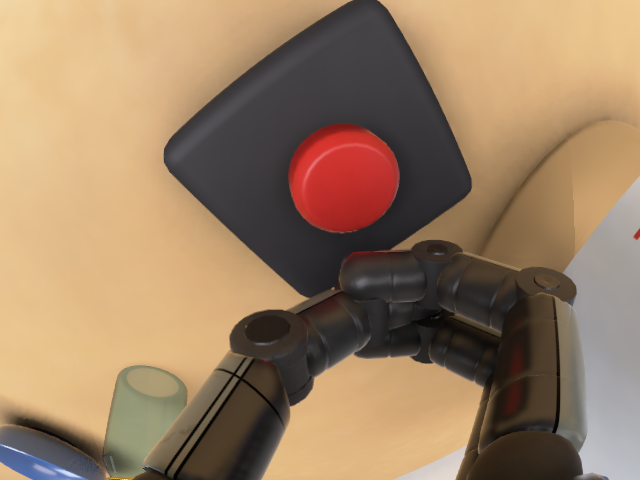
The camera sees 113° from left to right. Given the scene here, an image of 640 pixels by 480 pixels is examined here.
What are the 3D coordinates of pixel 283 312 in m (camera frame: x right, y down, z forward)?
(-0.010, 0.020, 0.086)

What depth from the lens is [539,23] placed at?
0.375ft

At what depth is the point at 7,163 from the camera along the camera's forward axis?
0.337ft

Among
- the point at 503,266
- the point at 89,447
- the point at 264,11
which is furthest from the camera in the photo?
the point at 89,447

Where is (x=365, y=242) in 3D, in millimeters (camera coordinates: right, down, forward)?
(18, 1, 127)

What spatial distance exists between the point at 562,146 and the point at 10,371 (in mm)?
459

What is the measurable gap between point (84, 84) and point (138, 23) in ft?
0.111

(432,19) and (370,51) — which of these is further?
(432,19)

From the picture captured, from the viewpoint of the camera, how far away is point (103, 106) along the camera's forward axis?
0.105 metres

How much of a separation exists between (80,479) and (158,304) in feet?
1.334

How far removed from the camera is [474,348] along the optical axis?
0.276ft

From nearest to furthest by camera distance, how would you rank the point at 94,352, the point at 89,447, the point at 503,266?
the point at 503,266 < the point at 94,352 < the point at 89,447

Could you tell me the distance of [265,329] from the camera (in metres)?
0.079

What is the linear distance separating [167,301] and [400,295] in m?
0.134

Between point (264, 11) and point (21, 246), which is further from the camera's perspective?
point (21, 246)

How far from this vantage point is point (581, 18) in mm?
112

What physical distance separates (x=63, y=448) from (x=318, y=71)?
1.358 feet

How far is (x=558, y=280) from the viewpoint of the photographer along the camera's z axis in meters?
0.067

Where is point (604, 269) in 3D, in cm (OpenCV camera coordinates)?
(13.1, 1.4, 10.8)

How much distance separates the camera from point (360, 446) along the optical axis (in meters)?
0.349

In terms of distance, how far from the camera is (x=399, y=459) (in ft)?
1.417

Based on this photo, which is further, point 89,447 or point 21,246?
point 89,447

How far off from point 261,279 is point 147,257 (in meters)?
0.062
